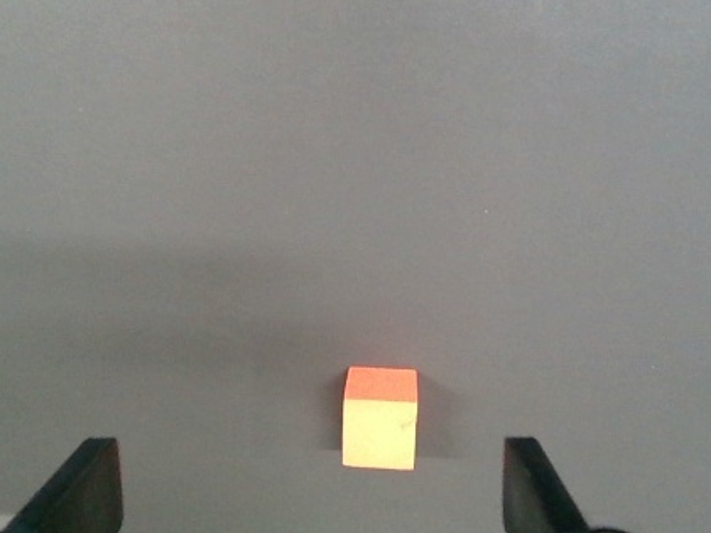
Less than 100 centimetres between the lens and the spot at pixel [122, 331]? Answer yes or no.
Yes

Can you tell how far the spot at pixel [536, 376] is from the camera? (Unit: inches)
23.2 inches

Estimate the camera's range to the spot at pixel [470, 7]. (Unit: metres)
0.503 metres

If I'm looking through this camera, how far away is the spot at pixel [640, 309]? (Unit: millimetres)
565 millimetres

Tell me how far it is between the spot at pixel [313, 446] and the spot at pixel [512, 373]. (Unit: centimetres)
19.6 centimetres

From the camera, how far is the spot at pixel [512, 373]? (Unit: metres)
0.589 metres

